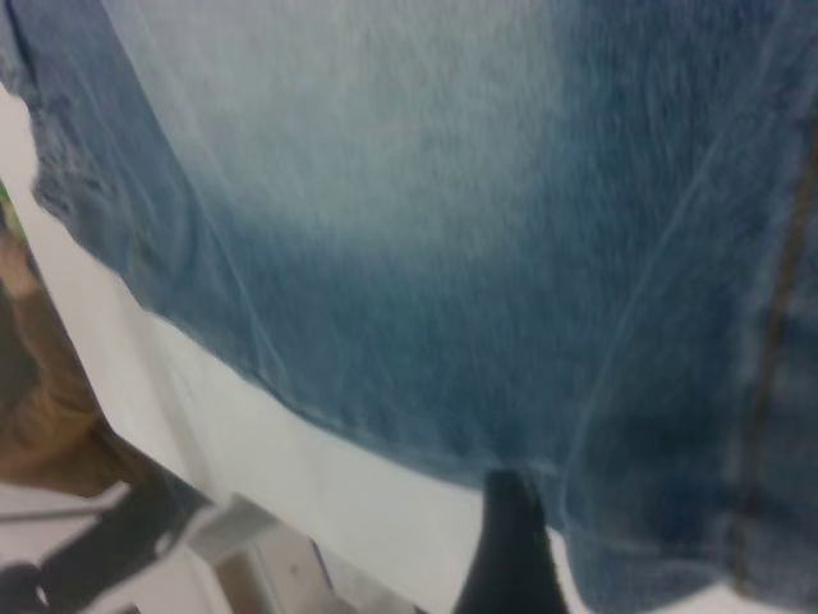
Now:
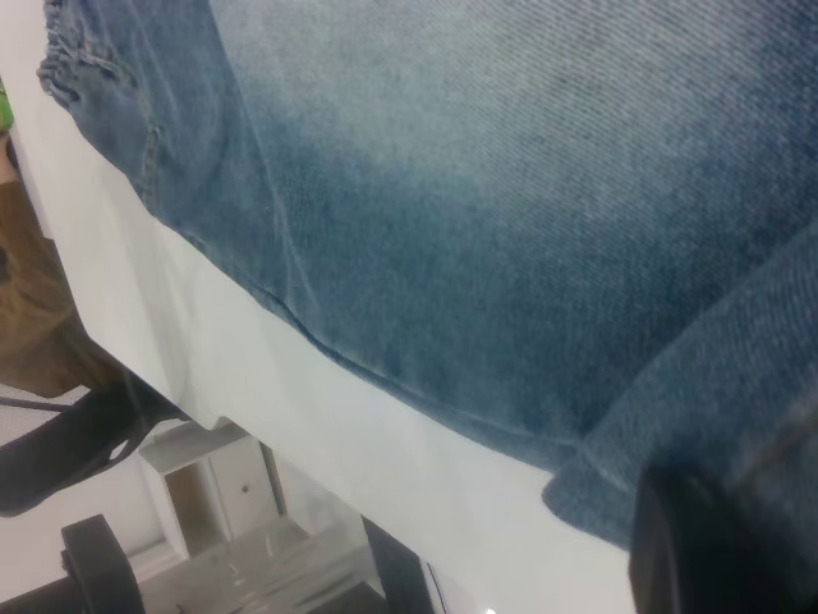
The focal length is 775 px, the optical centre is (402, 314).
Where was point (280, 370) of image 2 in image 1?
[272, 441]
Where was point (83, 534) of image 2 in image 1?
out of view
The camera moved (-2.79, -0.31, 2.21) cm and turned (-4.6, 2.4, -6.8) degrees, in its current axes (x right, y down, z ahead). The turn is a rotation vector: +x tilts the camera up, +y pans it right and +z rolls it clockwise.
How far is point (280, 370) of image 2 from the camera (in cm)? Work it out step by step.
Match in image 1: (272, 441)
Lens distortion: small
Corrected for the turn = (272, 441) rotated by (4.6, -2.4, 6.8) degrees = (229, 361)
Parallax in x = 229 - 280 = -51 px
Pixels from centre = 229 - 402 = -173 px
Depth = (focal length * move right - pixels from centre * move ahead) / parallax = (775 * (-2.79) - (-173) * 2.21) / (-51) = (-2162.25 - (-382.33)) / (-51) = -1779.92 / (-51) = 34.9 cm
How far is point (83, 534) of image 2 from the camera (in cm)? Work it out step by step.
Match in image 1: out of view, so can't triangulate
Depth ≈ 45.7 cm
